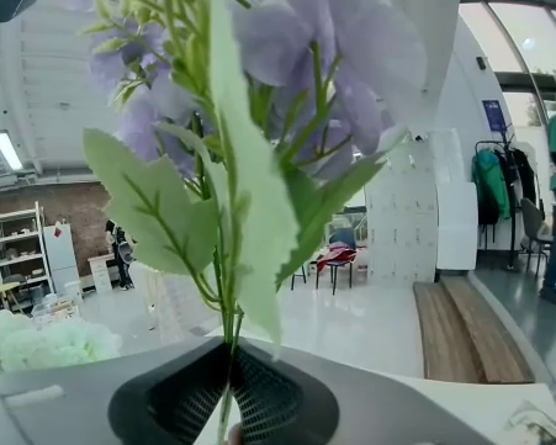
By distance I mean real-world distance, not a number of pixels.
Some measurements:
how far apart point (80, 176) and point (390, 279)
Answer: Close to 5.62 m.
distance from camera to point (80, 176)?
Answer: Approximately 2.45 m.
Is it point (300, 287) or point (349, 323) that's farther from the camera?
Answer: Point (300, 287) is more distant.
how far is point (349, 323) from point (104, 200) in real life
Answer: Around 4.89 m, point to point.
